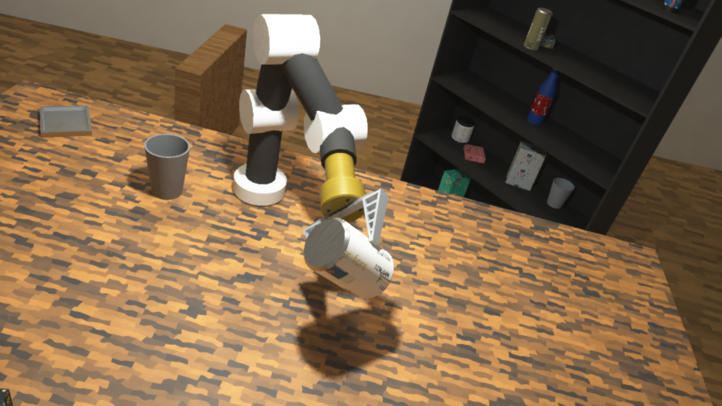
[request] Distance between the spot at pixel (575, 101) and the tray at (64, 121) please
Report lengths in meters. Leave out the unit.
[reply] 1.729
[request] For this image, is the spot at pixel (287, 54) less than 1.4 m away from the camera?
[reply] yes
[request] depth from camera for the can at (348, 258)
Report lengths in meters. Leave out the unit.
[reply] 0.726
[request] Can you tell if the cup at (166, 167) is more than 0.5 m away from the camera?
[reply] yes
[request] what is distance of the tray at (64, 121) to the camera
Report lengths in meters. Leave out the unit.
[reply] 1.121
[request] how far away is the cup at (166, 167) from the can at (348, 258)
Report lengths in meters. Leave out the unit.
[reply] 0.396
